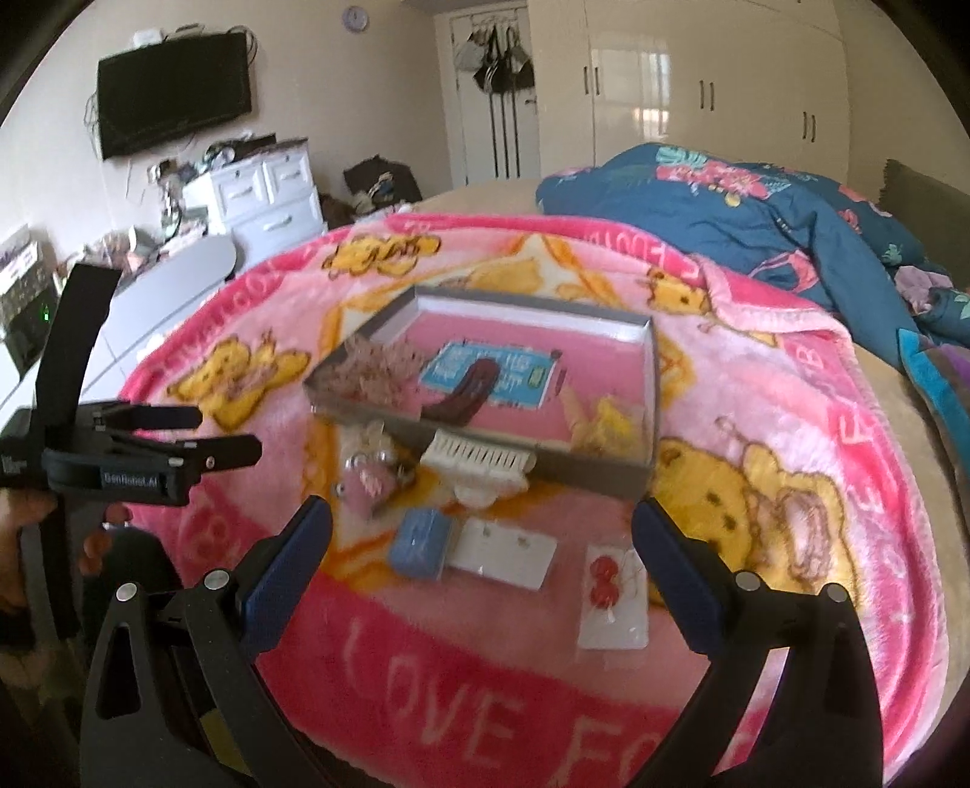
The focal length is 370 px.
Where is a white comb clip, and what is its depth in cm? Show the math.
Pixel: (483, 474)
Endpoints: (421, 460), (528, 486)
Size in pixels = sqrt((528 - 421)^2 + (486 - 460)^2) = 110 px
Real size ≈ 7.5 cm
Depth = focal length * real size / size in pixels = 370 * 7.5 / 110 = 25.2 cm
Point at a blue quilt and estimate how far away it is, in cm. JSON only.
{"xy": [712, 222], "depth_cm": 48.1}
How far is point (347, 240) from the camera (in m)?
0.69
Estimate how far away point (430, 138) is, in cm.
267.1
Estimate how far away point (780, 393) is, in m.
0.30
